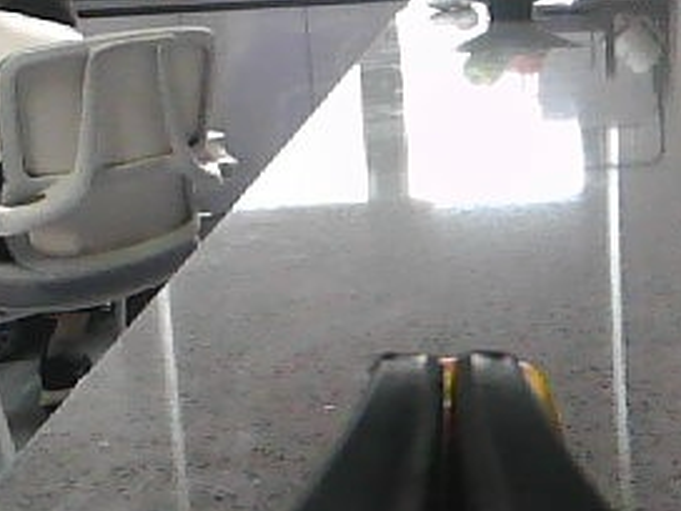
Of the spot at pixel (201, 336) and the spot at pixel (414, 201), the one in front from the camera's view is the spot at pixel (201, 336).
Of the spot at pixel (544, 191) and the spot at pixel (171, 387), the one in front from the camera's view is the spot at pixel (171, 387).
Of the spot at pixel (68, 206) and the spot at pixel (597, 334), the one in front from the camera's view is the spot at pixel (597, 334).
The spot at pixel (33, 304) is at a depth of 2338 mm.
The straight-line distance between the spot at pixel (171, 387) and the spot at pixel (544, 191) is 419 mm.
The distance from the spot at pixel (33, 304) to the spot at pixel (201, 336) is 1724 mm.
